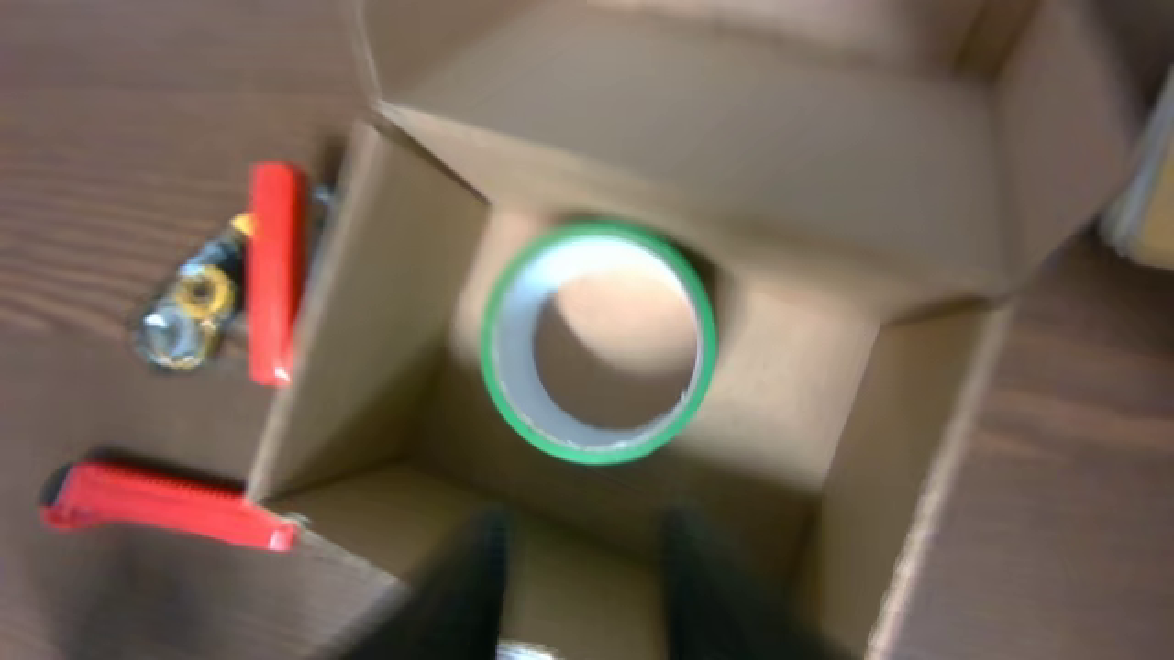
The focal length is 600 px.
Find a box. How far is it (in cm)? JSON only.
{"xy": [870, 180], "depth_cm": 17.2}
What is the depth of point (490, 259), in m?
0.282
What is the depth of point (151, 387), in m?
0.321
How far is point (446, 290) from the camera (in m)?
0.266
